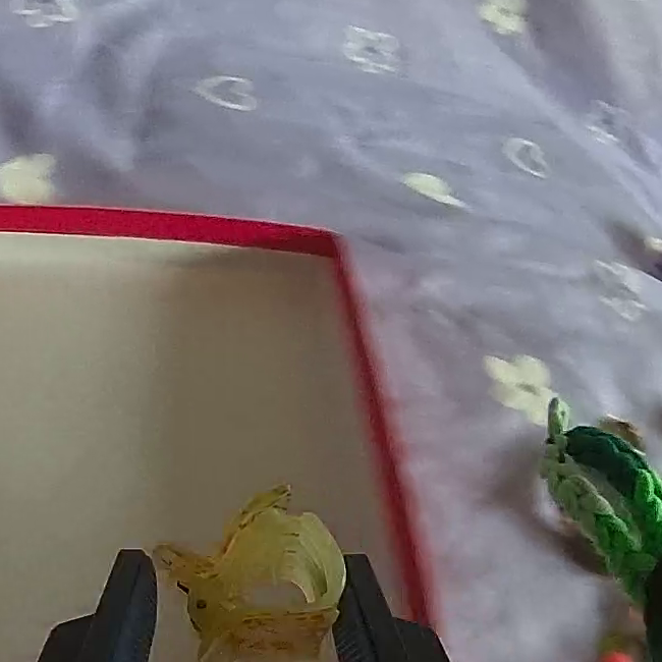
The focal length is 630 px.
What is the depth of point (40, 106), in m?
0.33
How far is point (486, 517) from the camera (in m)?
0.23
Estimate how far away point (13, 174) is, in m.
0.31
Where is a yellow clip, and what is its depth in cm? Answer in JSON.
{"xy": [268, 548], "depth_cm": 10.8}
